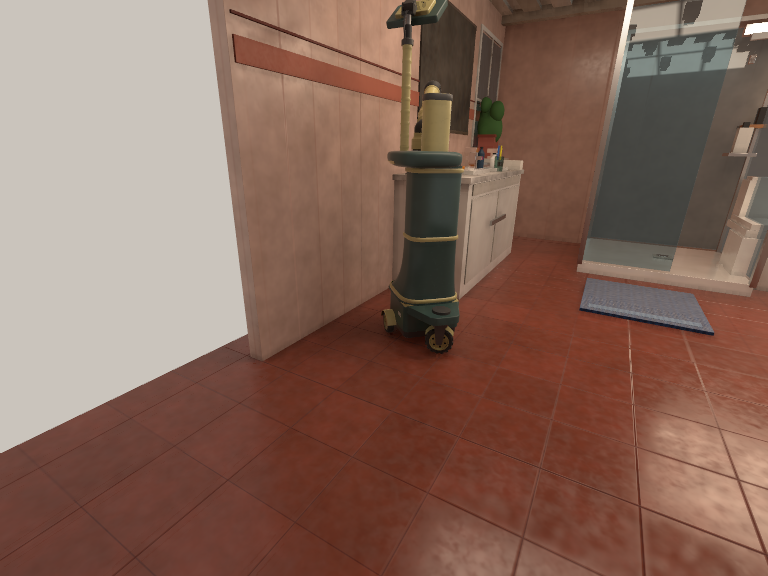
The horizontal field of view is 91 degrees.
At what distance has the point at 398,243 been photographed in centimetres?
297.8

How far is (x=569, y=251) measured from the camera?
4.327m

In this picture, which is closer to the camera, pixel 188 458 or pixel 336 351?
pixel 188 458

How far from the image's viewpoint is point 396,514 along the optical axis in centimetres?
116.0

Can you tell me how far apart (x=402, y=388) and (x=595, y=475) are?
817 mm

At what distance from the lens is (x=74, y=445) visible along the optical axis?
4.625ft

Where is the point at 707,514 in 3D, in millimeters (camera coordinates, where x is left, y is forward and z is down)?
(-1006, 1174, 704)

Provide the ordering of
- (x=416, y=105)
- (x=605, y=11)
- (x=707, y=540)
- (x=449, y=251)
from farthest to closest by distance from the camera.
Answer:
(x=605, y=11) > (x=416, y=105) > (x=449, y=251) > (x=707, y=540)

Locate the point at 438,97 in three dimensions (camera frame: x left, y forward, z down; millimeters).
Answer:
(-262, 1813, -915)

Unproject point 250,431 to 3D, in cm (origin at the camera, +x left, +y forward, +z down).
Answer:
(52.7, 149.2, 56.7)

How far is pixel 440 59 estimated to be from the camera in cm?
310.0

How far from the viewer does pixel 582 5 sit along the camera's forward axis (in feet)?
12.765

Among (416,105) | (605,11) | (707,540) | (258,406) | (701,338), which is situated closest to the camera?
(707,540)

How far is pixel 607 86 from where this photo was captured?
413.5 centimetres

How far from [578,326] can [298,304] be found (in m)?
1.777

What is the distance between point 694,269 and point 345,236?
10.334 ft

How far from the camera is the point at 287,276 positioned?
2032 mm

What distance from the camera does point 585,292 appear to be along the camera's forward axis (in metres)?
2.967

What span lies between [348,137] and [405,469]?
1829mm

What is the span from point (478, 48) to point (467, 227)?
2318 millimetres

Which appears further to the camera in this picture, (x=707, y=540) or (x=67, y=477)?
(x=67, y=477)

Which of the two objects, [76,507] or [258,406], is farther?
[258,406]

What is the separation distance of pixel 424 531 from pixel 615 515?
1.965 feet
